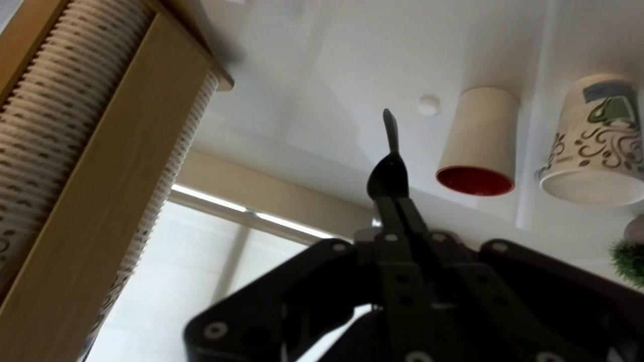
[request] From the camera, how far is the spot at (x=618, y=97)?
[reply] ~0.350 m.
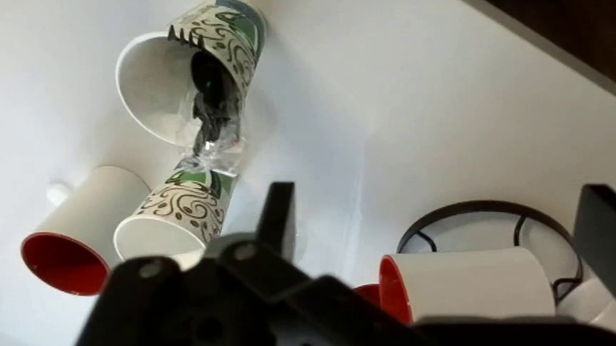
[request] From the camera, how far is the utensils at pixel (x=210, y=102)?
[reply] ~0.316 m.
